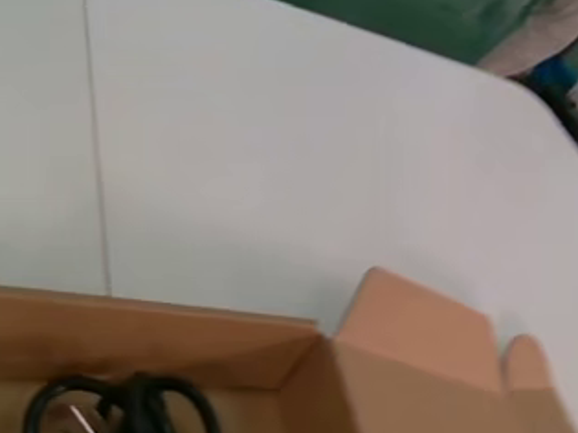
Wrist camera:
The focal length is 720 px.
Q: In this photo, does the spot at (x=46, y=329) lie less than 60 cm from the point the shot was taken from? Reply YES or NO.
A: YES
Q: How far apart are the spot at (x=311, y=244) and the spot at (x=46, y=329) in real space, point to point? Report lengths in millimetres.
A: Approximately 214 mm.
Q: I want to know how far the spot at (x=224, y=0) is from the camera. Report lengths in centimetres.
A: About 67.8 cm from the camera.
